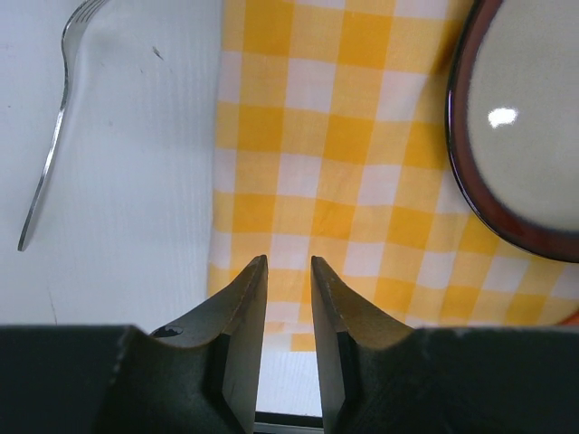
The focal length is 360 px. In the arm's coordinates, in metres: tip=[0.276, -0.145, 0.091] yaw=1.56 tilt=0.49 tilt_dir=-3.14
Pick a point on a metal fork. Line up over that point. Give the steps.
Metal fork: at (53, 145)
Spot straight below the gripper: (290, 204)
Gap right in the picture: about -0.140 m
Gap up in the picture: about 0.036 m
Picture right, in the arm's axes = (cos(yaw), sin(yaw)) = (cos(1.56), sin(1.56)) = (0.011, 1.000)
Picture up, in the arm's axes = (-sin(yaw), cos(yaw)) = (-1.000, 0.011)
Move = gap right * picture right + gap up * picture up = -0.140 * (0.011, 1.000) + 0.036 * (-1.000, 0.011) = (-0.038, -0.140) m
Target = tip + move = (0.276, -0.145) + (-0.038, -0.140) = (0.238, -0.285) m
Distance to move = sqrt((-0.038)^2 + (-0.140)^2) = 0.145 m
Lined up before the move (within 0.02 m)? 0.145 >= 0.02, so no
